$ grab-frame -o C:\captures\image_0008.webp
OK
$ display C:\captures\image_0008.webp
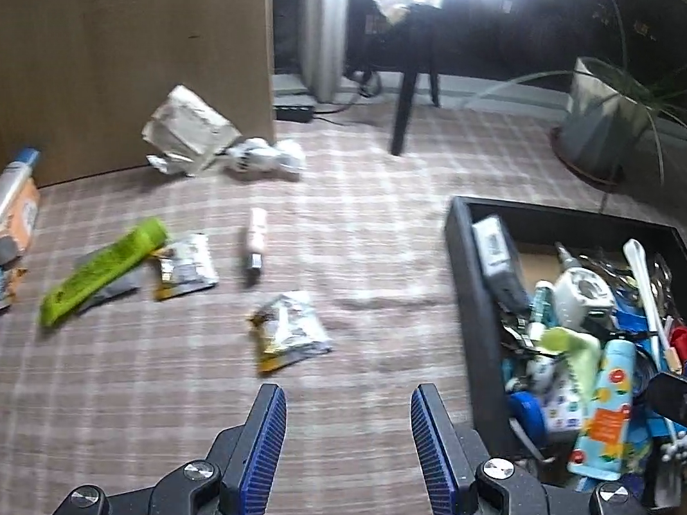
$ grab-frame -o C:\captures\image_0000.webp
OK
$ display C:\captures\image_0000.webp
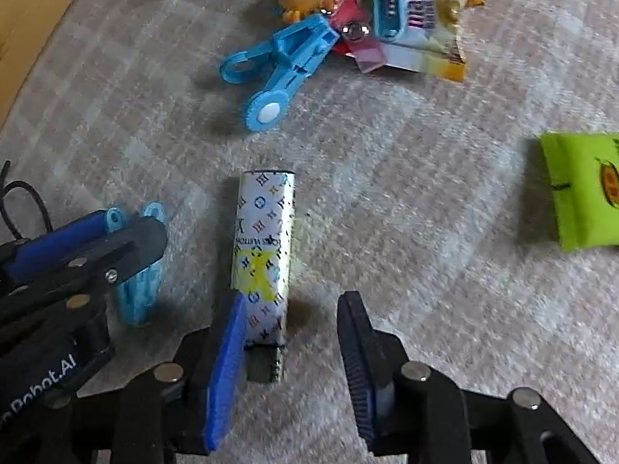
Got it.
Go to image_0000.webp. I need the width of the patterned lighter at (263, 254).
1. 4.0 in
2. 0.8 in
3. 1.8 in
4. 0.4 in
2
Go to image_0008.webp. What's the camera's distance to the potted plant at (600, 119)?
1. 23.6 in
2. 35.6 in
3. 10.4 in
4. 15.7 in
4
